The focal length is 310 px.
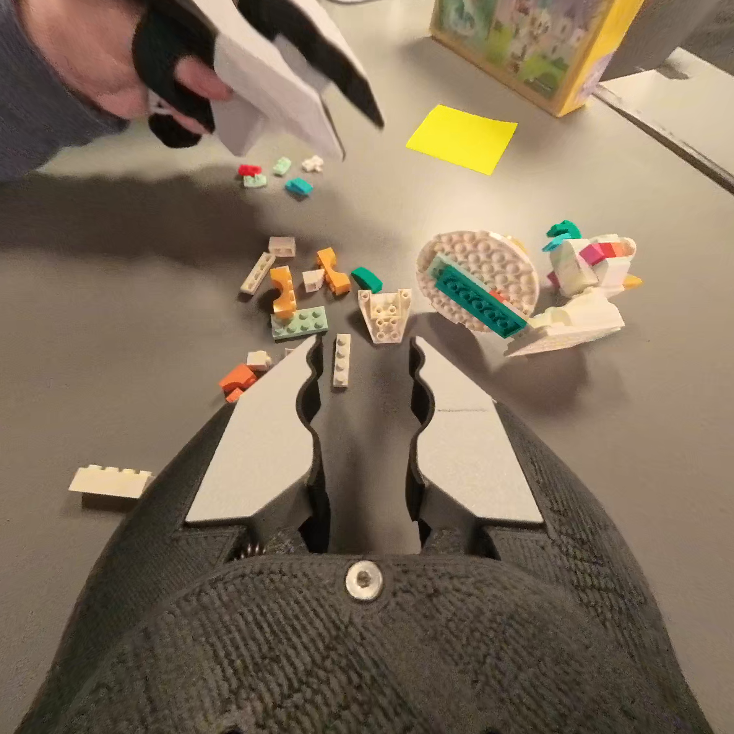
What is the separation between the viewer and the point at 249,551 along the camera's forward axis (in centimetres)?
6.4

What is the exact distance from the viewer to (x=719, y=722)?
4.53 inches

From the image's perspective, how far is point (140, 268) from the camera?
199 mm

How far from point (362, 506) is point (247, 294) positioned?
142 millimetres

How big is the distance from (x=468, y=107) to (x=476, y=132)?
40 millimetres

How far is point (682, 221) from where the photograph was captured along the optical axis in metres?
0.23

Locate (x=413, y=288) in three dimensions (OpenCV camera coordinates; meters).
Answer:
(0.030, -0.051, 0.199)

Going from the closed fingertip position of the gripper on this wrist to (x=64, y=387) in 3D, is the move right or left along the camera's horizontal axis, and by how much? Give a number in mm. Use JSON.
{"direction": "left", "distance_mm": 160}

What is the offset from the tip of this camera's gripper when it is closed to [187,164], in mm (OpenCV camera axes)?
(-142, -147, 91)

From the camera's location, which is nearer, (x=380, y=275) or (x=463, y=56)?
(x=380, y=275)

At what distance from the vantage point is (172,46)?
5.41 inches

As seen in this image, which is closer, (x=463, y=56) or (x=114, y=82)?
(x=114, y=82)

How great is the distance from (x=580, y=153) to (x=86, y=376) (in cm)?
40.0

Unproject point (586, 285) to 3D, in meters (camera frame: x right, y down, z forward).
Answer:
(0.124, -0.046, 0.173)

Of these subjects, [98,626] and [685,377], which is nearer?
[98,626]

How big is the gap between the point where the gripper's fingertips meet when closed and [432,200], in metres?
0.15

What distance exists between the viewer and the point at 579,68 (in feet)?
0.85

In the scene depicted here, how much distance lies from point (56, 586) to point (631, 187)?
435 millimetres

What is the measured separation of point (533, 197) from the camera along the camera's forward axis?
0.792 feet

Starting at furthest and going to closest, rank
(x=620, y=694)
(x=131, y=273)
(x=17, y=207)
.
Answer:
(x=17, y=207) → (x=131, y=273) → (x=620, y=694)

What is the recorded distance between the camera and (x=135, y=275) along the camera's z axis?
19.7 cm

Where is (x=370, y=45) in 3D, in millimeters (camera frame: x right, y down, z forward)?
(4, -356, 342)

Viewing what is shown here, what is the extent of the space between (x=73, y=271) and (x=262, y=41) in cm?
17.4

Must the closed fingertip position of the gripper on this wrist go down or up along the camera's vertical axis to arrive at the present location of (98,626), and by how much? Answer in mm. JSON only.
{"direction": "down", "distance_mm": 54}

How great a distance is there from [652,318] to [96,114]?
368 mm

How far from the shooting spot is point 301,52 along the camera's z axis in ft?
0.57

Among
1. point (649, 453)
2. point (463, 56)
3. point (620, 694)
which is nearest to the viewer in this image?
point (620, 694)
